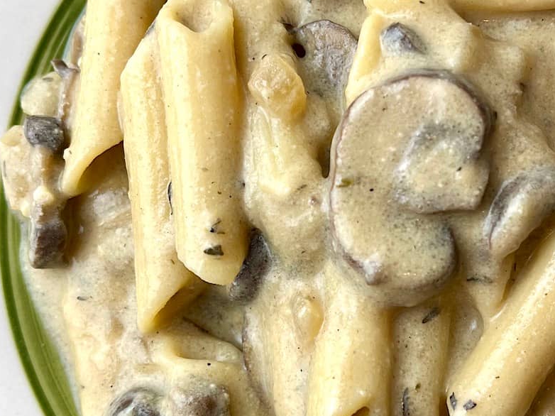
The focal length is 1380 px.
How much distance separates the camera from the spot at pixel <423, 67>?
About 9.5 inches.

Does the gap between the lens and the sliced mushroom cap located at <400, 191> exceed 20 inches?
no

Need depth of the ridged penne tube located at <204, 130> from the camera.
The depth is 9.8 inches.

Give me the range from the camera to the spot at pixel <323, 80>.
Close to 10.2 inches.

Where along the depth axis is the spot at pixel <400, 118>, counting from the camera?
Its depth is about 9.5 inches.

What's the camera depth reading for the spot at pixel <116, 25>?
Looks like 10.6 inches.

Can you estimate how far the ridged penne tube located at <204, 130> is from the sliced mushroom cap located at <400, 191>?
I get 1.5 inches.

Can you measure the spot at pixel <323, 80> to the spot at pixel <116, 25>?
About 1.7 inches, straight-line.

